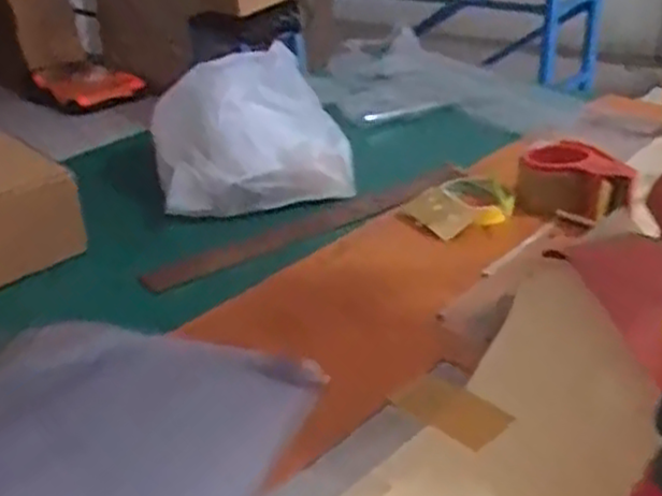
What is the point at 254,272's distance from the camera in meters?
0.901

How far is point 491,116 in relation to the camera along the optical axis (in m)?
1.282

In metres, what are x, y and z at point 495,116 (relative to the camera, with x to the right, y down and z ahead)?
(0.263, -0.210, 1.290)

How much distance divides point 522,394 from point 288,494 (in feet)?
0.665

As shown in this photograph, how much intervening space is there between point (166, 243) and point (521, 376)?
514mm

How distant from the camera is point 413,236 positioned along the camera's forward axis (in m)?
0.892

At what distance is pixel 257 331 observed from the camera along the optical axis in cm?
76.3

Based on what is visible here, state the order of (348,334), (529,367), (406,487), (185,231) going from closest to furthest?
(406,487)
(529,367)
(348,334)
(185,231)

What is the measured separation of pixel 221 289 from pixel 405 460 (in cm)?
34.3

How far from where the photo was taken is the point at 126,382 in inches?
29.66

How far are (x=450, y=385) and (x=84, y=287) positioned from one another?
547 millimetres

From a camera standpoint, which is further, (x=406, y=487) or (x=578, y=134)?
(x=578, y=134)

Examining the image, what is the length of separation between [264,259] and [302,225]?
0.239ft

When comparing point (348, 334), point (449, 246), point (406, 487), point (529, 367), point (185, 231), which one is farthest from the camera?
point (185, 231)

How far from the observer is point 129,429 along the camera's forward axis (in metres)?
0.738

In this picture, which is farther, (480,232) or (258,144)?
(258,144)

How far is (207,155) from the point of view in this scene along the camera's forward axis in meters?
0.990

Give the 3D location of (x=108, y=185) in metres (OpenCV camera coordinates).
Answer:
(-0.308, -0.087, 1.096)

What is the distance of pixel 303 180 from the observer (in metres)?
0.990

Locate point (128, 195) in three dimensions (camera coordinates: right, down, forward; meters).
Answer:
(-0.288, -0.074, 1.129)

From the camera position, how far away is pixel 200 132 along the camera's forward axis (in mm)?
999

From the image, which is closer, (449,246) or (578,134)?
(449,246)

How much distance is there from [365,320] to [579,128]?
0.596 metres
